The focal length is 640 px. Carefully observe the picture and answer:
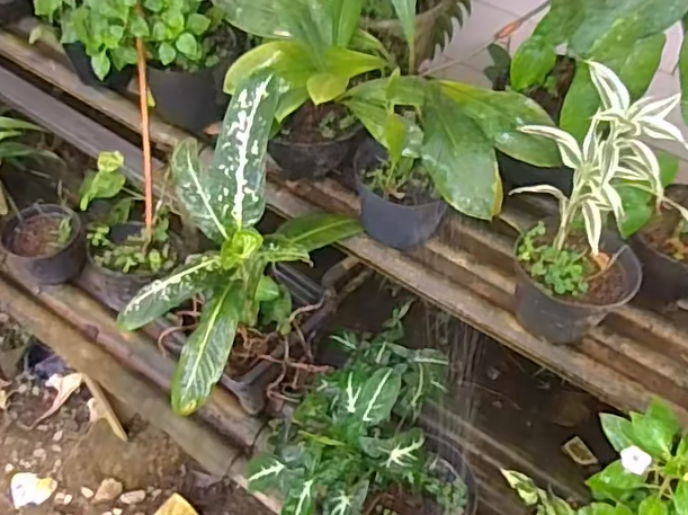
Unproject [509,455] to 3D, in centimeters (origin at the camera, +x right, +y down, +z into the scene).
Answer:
(29.8, 35.6, 113.7)

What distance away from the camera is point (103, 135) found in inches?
69.72

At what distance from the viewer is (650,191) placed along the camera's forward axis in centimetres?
82.6

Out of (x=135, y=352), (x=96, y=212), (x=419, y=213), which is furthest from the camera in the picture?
(x=96, y=212)

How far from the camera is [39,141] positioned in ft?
7.638

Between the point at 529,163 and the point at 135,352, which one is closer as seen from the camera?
the point at 529,163

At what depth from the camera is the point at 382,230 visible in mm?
1067

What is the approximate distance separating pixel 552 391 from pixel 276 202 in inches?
41.64

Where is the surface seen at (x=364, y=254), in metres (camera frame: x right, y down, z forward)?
(0.035, -0.006, 1.093)

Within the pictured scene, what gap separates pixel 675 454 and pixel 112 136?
1559 millimetres

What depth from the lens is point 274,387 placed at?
1139 millimetres

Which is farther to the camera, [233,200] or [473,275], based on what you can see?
[473,275]

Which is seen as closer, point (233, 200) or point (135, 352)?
point (233, 200)

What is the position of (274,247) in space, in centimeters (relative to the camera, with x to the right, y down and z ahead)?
(-10.3, -1.5, 96.4)

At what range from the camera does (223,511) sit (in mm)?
1585

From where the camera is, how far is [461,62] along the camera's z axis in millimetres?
1768

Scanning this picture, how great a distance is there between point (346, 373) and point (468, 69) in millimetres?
1102

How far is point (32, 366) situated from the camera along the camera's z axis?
1775 millimetres

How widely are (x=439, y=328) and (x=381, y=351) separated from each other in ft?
2.812

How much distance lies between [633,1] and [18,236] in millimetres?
1180

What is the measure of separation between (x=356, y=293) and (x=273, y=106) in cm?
114.4

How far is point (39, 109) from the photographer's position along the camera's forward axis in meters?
1.648

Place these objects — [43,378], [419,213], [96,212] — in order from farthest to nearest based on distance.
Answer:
1. [43,378]
2. [96,212]
3. [419,213]
